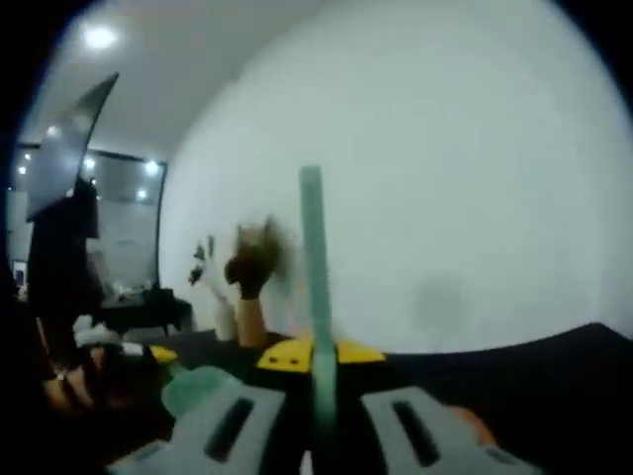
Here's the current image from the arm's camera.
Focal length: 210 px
Q1. How much more distant from the viewpoint is the surface at (324, 177) than the surface at (404, 300)? A rough figure will do. Don't use digits.
A1. Fourteen centimetres

Q2. Tell me the distance between the camera and the surface at (410, 169). A rough figure will do. Don't use digits.
A2. Forty-two centimetres

Q3. From where the camera sits, does the surface at (274, 292) lie nearer than the surface at (360, 130)? Reply YES or NO.
A3. NO

Q4. How far into the scene is the surface at (418, 332), counting from the camera? A rough figure will do. Don't use digits.
A4. Thirty-nine centimetres

Q5. Measure how far the surface at (418, 332) and the surface at (404, 300) are from each other. A rough figure will do. Don't use digits.
A5. Eight centimetres

